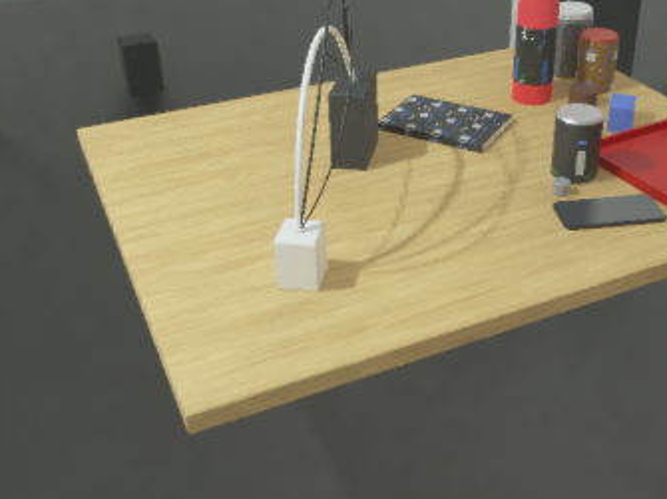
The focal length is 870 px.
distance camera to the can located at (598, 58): 1.59m
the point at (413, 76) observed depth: 1.74m
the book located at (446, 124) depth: 1.51m
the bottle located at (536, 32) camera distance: 1.52m
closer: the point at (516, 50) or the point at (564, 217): the point at (564, 217)
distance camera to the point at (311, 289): 1.14m
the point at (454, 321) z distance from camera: 1.07m
